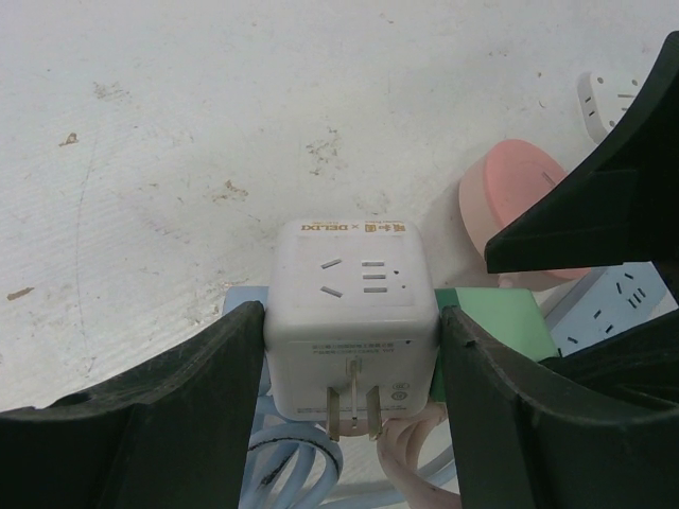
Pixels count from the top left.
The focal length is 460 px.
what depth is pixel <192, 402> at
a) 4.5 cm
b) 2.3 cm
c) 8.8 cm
c
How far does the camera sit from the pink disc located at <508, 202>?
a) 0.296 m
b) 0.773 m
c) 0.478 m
a
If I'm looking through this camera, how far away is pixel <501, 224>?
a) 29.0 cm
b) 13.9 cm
a
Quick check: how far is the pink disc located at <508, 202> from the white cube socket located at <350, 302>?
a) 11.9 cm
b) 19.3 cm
b
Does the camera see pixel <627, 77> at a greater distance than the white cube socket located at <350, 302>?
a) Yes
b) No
a
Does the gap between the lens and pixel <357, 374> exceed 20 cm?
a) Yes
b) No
b
